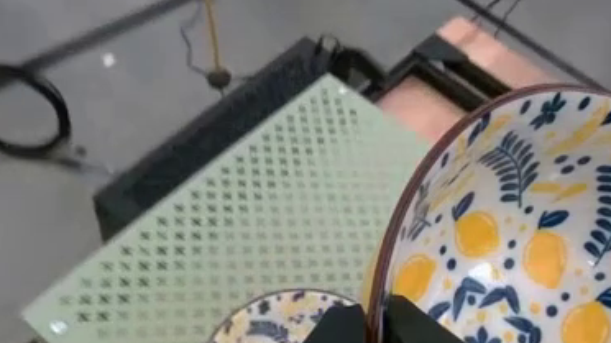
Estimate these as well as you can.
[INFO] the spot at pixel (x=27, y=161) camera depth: 61.6 in
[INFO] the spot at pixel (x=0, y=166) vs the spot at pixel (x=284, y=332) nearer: the spot at pixel (x=284, y=332)
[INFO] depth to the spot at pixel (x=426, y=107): 27.8 in
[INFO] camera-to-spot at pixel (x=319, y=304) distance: 11.6 in
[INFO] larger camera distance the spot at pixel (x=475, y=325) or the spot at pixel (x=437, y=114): the spot at pixel (x=437, y=114)
